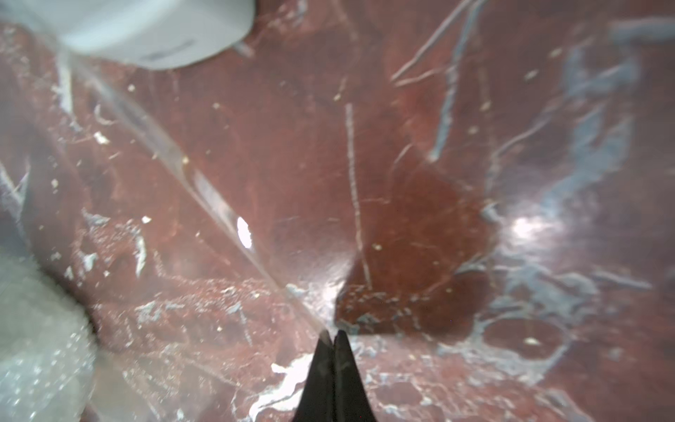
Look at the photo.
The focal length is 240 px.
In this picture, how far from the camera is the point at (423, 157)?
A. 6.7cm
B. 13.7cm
A.
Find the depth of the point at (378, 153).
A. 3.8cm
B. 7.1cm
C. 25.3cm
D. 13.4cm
B.
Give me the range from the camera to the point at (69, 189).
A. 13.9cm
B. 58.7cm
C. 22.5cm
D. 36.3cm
A.
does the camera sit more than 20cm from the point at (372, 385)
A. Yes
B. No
B.
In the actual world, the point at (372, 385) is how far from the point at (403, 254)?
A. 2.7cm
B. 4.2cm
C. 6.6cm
C.
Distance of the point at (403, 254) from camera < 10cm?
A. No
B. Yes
B.
